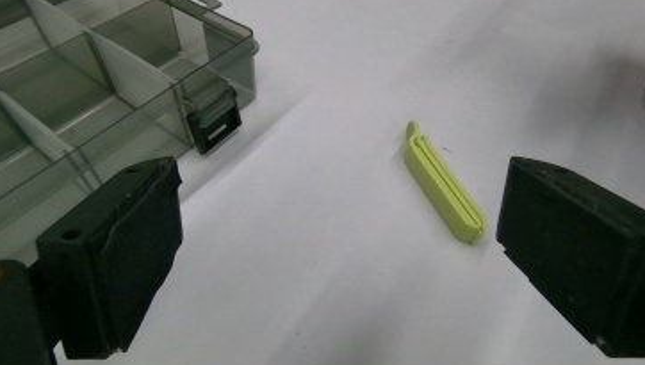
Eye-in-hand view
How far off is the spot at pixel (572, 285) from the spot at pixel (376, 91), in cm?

16.8

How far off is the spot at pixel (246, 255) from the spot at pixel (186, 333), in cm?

3.7

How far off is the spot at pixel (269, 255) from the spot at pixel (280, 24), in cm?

17.2

